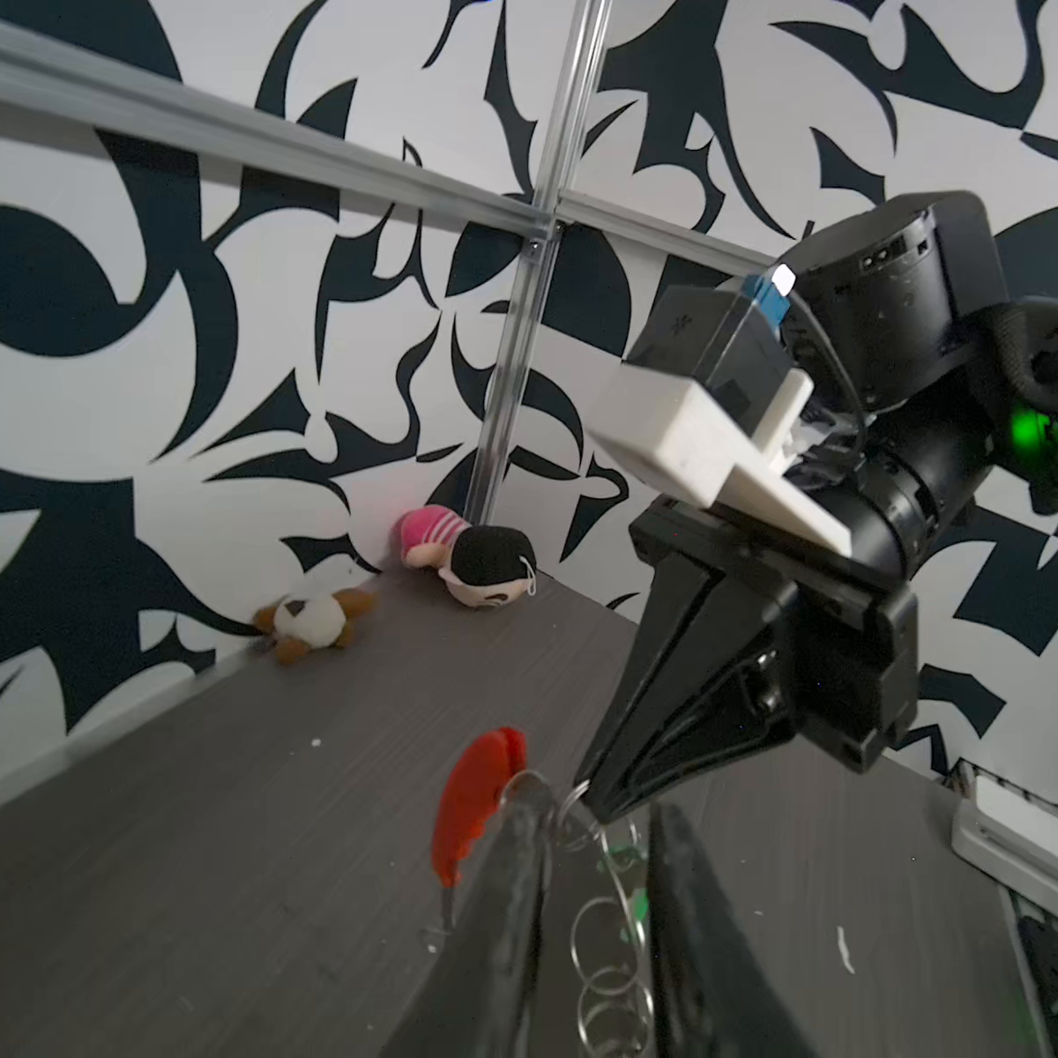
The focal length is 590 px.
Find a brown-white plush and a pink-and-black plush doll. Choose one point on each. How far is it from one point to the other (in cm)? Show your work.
Brown-white plush: at (309, 622), depth ≈ 56.9 cm
Pink-and-black plush doll: at (485, 556), depth ≈ 68.2 cm
Difference across the image ≈ 15.9 cm
Depth difference = 68.2 − 56.9 = 11.3 cm
Distance = √(difference across the image² + depth difference²) = √(15.9² + 11.3²) = 19.5 cm
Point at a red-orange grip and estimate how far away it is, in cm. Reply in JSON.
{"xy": [496, 755], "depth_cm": 23.0}
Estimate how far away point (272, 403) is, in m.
0.518
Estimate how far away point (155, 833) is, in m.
0.397
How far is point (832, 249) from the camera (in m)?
0.208
